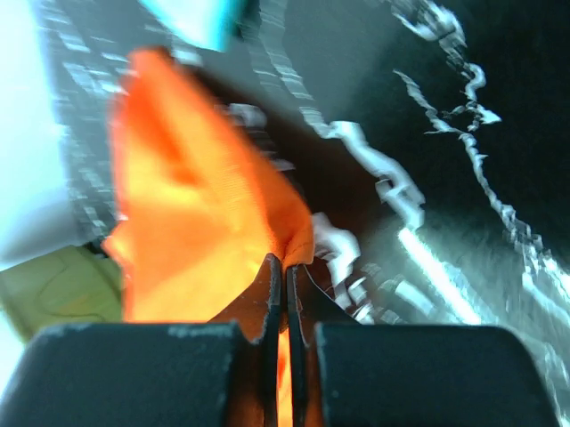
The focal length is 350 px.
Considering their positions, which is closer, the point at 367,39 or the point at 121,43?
the point at 367,39

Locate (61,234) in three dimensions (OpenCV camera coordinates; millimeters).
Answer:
(-504, 38, 765)

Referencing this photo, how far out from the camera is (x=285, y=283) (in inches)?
4.34

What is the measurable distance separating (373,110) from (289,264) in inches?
2.57

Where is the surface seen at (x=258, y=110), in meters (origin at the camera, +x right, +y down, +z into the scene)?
(-0.015, -0.053, 0.175)

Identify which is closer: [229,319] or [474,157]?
[229,319]

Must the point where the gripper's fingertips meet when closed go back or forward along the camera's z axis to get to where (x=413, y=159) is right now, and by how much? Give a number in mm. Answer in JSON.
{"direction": "back", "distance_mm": 23}

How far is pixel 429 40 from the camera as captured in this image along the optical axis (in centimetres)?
10.5

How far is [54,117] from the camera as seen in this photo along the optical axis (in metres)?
0.477

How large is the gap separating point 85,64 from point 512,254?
36.6 cm

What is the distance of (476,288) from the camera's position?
5.12 inches

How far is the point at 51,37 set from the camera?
35.4 centimetres

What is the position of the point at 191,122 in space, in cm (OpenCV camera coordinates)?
(-5.1, -5.0, 18.2)

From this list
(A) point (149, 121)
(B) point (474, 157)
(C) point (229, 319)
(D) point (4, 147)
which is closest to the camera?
(C) point (229, 319)

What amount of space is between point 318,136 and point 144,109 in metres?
0.126

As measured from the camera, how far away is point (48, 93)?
43.7 cm

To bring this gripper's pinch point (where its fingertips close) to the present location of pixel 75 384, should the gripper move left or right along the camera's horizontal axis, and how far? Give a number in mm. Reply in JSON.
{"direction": "left", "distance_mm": 17}

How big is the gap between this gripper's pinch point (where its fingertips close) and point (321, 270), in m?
0.051

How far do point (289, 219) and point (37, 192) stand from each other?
613mm

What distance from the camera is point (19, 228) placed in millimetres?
641

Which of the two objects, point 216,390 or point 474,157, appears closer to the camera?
point 216,390

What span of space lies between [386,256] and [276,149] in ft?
0.247

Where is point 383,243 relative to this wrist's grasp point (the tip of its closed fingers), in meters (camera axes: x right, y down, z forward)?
(0.043, -0.008, 0.004)

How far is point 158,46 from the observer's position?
8.47 inches

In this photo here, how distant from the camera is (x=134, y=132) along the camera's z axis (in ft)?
0.738

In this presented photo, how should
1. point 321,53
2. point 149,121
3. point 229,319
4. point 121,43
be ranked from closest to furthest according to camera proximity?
point 229,319 < point 321,53 < point 149,121 < point 121,43
